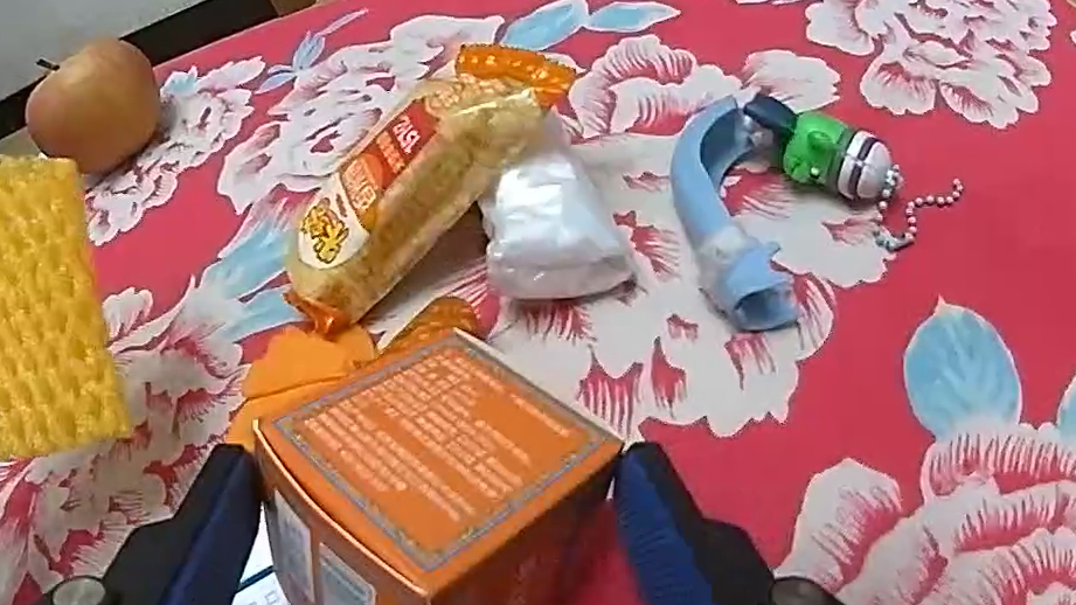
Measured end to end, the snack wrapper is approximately 97 mm.
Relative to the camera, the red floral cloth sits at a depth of 123 mm.
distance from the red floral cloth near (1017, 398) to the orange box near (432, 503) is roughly 136 mm
